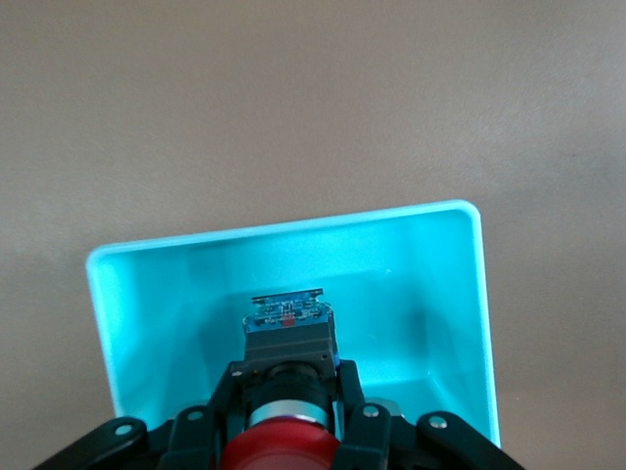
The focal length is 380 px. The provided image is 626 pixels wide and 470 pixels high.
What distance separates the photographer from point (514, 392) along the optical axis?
0.208 m

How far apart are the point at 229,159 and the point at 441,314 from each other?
0.135m

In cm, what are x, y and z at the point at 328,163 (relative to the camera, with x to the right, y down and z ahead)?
(0.6, -4.0, 20.0)

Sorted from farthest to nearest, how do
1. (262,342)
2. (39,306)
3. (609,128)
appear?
(39,306) → (609,128) → (262,342)

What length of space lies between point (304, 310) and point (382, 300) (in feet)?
0.204

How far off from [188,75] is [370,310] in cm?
15.8

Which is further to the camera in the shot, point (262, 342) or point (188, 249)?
point (188, 249)

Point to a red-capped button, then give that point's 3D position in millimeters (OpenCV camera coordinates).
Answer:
(282, 451), at (-9, 55, 97)

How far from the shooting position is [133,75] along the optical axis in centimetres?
19.9

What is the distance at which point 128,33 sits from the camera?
0.197 metres

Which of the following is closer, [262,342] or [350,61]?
[262,342]

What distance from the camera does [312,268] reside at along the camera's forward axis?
0.674ft

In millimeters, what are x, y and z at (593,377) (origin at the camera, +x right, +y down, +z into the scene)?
(152, 76, 206)

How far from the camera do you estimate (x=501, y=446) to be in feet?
0.695

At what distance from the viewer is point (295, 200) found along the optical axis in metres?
0.202

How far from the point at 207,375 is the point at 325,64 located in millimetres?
180

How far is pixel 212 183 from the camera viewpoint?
203 millimetres

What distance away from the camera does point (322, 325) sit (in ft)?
0.490
